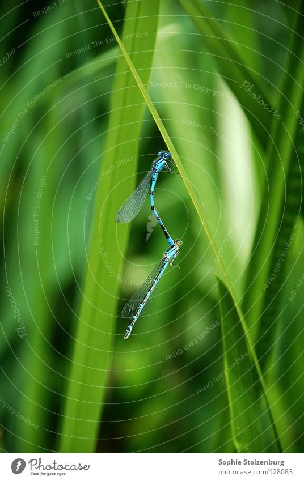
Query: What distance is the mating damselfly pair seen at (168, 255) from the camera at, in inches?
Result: 6.3 inches
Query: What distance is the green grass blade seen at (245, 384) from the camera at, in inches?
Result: 5.5 inches
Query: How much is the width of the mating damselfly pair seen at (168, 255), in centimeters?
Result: 2.3 centimeters
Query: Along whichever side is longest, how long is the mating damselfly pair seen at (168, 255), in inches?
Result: 2.4 inches
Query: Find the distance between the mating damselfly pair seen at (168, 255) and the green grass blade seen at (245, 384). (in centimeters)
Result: 4.6 centimeters
